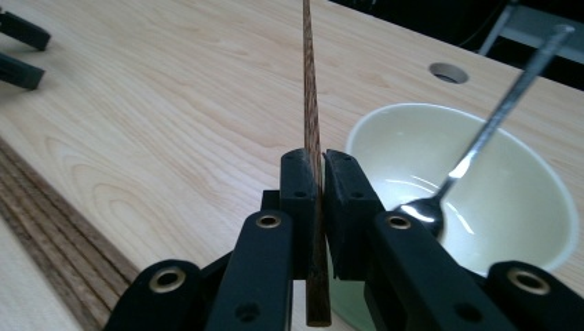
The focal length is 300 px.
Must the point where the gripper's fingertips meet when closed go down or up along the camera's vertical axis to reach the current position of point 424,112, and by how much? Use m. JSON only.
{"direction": "up", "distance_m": 0.043}

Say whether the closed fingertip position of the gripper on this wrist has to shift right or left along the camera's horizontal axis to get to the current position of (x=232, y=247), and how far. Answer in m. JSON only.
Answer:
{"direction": "left", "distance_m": 0.048}

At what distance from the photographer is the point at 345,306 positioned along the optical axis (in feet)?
0.572

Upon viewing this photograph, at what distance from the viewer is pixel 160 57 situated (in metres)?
0.351

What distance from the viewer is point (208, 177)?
0.777 ft

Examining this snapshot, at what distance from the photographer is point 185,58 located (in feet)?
1.159

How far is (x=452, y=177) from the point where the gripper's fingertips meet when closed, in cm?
12.7

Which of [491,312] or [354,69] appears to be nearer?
[491,312]

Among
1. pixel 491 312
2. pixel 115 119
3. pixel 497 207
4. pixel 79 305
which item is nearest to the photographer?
pixel 491 312

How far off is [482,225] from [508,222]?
0.059 ft

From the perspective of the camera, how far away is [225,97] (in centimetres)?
30.8

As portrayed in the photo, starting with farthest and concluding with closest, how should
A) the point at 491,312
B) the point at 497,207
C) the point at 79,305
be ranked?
the point at 497,207 > the point at 79,305 > the point at 491,312

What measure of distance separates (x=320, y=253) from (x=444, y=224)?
0.130 meters

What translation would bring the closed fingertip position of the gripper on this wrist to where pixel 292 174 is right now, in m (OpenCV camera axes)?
(-0.008, -0.004, -0.021)

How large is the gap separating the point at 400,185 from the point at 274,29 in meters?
0.305

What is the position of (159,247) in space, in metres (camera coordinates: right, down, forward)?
(-0.087, 0.054, 0.195)

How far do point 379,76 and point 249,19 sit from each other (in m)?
0.211

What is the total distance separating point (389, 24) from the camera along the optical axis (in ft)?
1.539

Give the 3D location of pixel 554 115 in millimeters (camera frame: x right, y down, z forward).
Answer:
(297, -56, 335)

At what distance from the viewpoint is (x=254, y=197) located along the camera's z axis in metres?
0.227

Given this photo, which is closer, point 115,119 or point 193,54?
point 115,119

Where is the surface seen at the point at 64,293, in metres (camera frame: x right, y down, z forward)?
(-0.130, 0.073, 0.170)

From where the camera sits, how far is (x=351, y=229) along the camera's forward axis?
3.08 inches

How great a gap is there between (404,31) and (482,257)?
1.248 feet

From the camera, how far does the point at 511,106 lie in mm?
192

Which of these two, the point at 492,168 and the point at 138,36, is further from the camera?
the point at 138,36
